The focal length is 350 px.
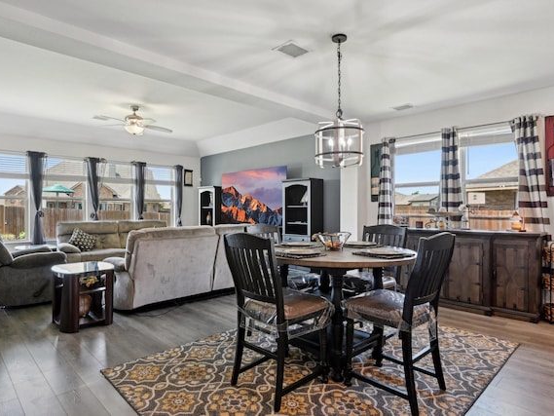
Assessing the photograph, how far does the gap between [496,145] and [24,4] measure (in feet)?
16.6

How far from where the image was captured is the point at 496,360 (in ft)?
9.08

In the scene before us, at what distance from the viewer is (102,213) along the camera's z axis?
739 cm

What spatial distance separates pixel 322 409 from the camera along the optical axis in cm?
207

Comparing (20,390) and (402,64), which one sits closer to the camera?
(20,390)

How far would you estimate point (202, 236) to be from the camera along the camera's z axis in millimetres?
4178

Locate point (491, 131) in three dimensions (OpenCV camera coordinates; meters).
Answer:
(2.73, -0.98, 4.50)

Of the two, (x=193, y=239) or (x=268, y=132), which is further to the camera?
(x=268, y=132)

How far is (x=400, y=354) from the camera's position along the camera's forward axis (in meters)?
2.89

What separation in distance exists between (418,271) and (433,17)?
1912mm

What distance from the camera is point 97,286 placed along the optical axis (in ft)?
11.7

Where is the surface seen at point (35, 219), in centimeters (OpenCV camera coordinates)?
(-451, 22, 638)

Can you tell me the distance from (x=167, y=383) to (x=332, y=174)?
4.41 meters

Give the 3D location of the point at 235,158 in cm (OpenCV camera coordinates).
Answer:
(-96, -114, 792)

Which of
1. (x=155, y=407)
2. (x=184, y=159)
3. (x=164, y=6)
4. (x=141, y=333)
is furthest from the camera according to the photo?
(x=184, y=159)

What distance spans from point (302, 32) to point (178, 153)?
6292mm

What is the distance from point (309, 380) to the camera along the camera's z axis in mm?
2211

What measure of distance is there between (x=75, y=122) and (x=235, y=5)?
536 cm

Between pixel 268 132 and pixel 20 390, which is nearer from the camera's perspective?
pixel 20 390

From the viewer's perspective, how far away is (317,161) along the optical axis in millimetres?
3270

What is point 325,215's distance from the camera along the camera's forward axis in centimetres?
614

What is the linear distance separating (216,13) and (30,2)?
1262mm

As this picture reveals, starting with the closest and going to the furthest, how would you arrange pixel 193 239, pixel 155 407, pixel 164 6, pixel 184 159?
pixel 155 407, pixel 164 6, pixel 193 239, pixel 184 159
